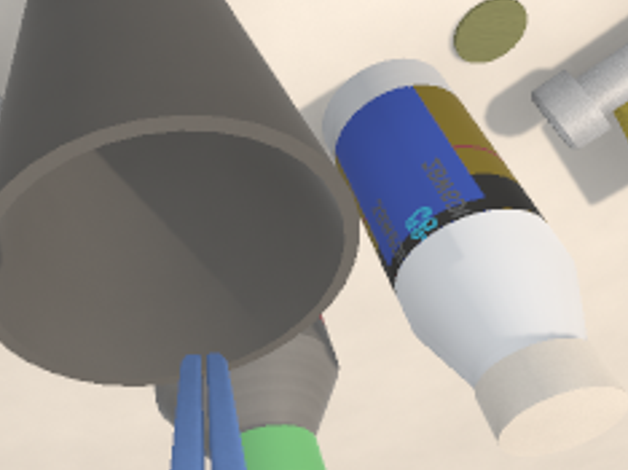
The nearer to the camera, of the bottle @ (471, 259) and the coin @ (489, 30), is the bottle.
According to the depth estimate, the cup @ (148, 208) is seven inches from the camera.
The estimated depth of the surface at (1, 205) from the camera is four inches.
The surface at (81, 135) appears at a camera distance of four inches.
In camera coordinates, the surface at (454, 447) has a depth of eighteen inches.
